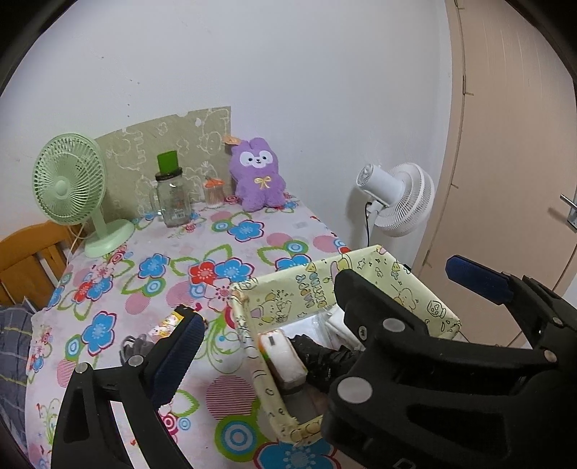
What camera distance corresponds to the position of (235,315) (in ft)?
0.61

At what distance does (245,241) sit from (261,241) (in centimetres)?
3.4

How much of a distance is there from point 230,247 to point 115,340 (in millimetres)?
287

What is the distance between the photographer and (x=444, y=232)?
101.7 cm

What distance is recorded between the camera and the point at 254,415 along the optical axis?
19.1 cm

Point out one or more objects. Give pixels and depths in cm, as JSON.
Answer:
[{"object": "table", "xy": [151, 288], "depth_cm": 33.8}, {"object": "bin", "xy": [425, 299], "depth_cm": 20.8}, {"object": "white pack", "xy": [284, 357], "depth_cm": 17.5}]

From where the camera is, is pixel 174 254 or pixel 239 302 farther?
pixel 174 254

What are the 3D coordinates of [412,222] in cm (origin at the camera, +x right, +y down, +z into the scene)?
(39.8, -9.7, 64.5)

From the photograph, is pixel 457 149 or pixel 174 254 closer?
pixel 174 254

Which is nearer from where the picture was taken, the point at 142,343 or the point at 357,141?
the point at 142,343

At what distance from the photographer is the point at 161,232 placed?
1.630 feet

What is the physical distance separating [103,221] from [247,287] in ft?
1.73

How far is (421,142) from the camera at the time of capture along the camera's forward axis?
837 millimetres

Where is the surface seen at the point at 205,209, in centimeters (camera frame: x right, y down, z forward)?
(-24.4, -12.3, 59.2)

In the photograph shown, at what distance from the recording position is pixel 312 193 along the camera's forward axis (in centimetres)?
79.5

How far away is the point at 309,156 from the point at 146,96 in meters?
0.56

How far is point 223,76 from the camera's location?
1.498 ft

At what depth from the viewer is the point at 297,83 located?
54.2cm
